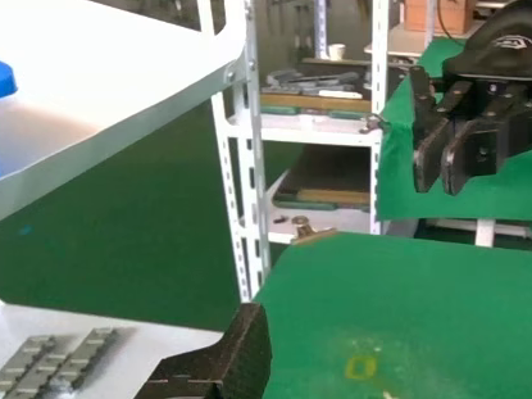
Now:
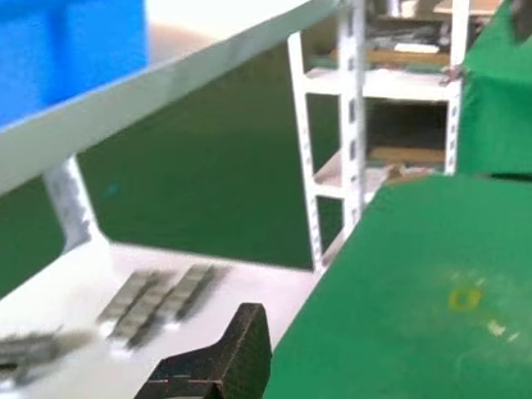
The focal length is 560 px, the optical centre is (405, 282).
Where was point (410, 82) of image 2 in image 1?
[332, 129]
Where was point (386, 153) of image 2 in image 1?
[314, 194]
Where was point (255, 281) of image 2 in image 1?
[162, 344]
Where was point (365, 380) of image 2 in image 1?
out of view
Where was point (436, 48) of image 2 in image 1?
[359, 94]
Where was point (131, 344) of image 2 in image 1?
out of view
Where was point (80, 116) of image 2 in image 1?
out of view
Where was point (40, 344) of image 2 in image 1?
out of view
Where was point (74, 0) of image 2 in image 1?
out of view
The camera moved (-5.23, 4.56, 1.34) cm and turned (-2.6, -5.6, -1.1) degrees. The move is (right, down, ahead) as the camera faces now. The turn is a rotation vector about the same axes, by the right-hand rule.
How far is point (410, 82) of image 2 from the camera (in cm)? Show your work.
Match in image 1: (332, 129)
Lens distortion: small
Without the rotation = (332, 129) rotated by (2.6, 5.6, 1.1) degrees = (390, 102)
Disparity in x = 390 - 410 = -20 px
Pixels from centre = 390 - 405 = -15 px
Depth = (focal length * move right - pixels from centre * move ahead) / disparity = (560 * (-5.23) - (-15) * 1.34) / (-20) = (-2928.8 - (-20.1)) / (-20) = -2908.7 / (-20) = 145.4 cm
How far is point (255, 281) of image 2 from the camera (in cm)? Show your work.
Match in image 1: (162, 344)
Lens distortion: small
Without the rotation = (162, 344) rotated by (2.6, 5.6, 1.1) degrees = (225, 313)
Disparity in y = 313 - 281 = 32 px
Pixels from centre = 313 - 282 = 31 px
Depth = (focal length * move down - pixels from centre * move ahead) / disparity = (560 * 4.56 - 31 * 1.34) / 32 = (2553.6 - 41.54) / 32 = 2512.06 / 32 = 78.5 cm
